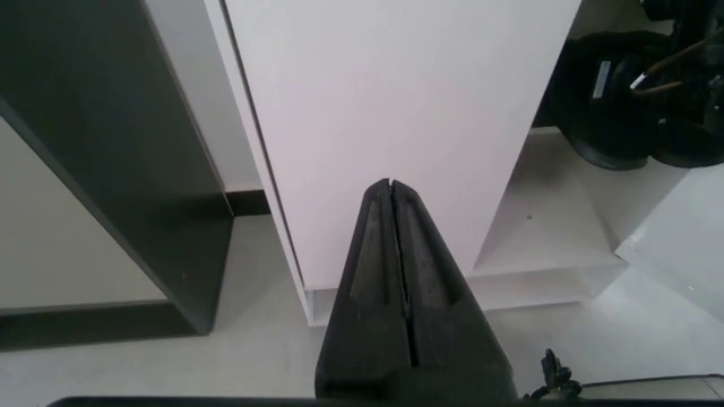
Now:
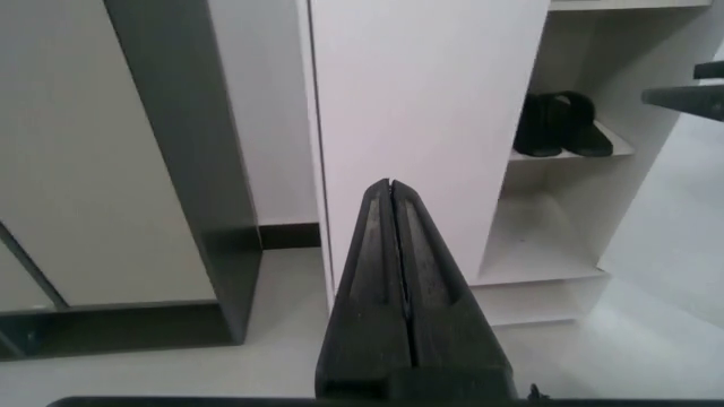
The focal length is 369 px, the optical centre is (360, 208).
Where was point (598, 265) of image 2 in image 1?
[617, 251]
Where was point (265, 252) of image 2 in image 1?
[237, 219]
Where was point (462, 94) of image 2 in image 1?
[464, 60]
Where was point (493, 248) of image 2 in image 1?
[495, 228]
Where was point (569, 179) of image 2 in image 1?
hidden
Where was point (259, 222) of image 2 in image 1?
[226, 188]
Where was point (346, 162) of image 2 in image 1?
[302, 152]
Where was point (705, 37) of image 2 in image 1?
out of view
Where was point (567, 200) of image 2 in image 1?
[587, 168]
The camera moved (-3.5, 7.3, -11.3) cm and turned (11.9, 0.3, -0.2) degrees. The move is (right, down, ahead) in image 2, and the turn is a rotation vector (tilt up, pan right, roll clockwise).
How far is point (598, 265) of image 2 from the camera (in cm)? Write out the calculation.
Match in image 1: (617, 251)
Lens distortion: small
Without the rotation = (617, 251) rotated by (-11.9, -0.3, 0.2) degrees = (626, 332)
Parallax in y = 332 - 265 = 67 px
Pixels from centre = 332 - 208 = 124 px
Depth = (focal length × move down - pixels from centre × move ahead) / parallax = (369 × 7.3 - 124 × (-11.3)) / 67 = (2693.7 - (-1401.2)) / 67 = 4094.9 / 67 = 61.1 cm
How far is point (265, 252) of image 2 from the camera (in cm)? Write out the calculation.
Match in image 1: (237, 219)
Lens distortion: small
Without the rotation = (237, 219) rotated by (-11.9, -0.3, 0.2) degrees = (231, 297)
Parallax in y = 297 - 252 = 45 px
Pixels from centre = 297 - 208 = 89 px
Depth = (focal length × move down - pixels from centre × move ahead) / parallax = (369 × 7.3 - 89 × (-11.3)) / 45 = (2693.7 - (-1005.7)) / 45 = 3699.4 / 45 = 82.2 cm
